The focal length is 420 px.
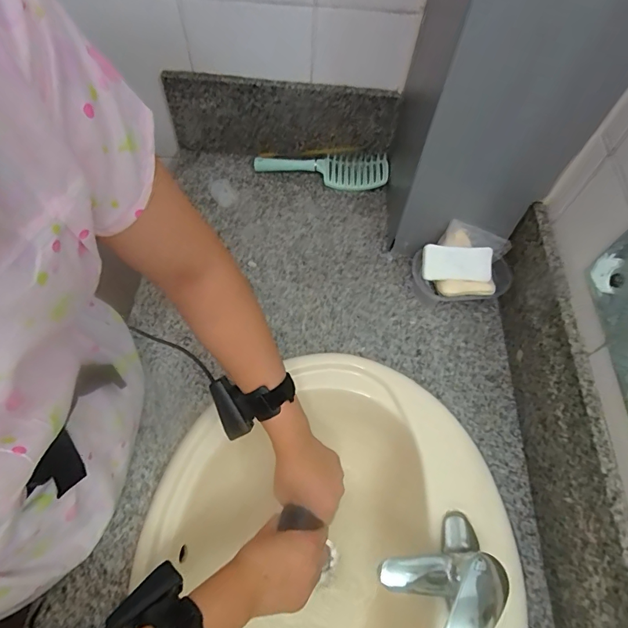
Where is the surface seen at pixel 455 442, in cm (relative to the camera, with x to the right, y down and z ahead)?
(18.7, 17.0, 54.8)

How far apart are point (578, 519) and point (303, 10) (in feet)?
2.419

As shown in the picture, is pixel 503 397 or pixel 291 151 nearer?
pixel 503 397

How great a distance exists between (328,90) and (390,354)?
17.35 inches

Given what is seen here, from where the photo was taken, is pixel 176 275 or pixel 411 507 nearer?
pixel 176 275

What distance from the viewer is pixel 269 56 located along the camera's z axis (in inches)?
26.46

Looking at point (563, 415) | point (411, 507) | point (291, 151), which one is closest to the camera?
point (563, 415)

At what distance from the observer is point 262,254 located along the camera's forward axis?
0.674 meters

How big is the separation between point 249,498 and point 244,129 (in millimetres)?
610

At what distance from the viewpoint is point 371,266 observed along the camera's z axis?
68.6 cm

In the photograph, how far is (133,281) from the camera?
2.329ft

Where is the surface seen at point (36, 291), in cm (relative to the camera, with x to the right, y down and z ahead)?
(-16.6, -1.3, 24.8)

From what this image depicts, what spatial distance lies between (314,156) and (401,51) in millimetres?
219

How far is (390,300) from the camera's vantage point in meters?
0.661

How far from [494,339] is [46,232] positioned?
595mm

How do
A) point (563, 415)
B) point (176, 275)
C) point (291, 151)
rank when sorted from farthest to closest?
1. point (291, 151)
2. point (563, 415)
3. point (176, 275)

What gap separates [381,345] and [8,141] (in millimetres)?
504

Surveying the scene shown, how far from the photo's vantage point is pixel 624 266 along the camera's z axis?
0.440 m

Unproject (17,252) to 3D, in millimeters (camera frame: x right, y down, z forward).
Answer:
(-164, -34, 230)

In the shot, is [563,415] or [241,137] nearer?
[563,415]

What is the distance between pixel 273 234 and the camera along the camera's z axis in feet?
2.335

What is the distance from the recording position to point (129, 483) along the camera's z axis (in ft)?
1.685

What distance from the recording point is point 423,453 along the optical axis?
0.540m
